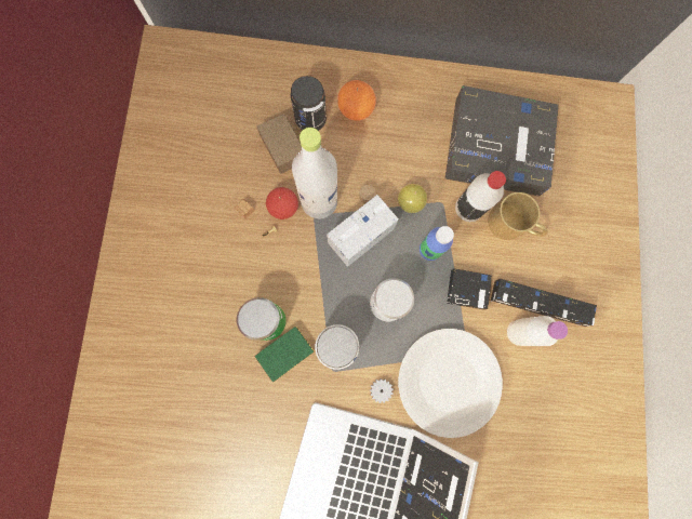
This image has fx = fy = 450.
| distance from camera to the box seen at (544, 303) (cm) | 88.3 |
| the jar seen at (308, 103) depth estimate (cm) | 86.7 |
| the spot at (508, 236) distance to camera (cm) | 91.1 |
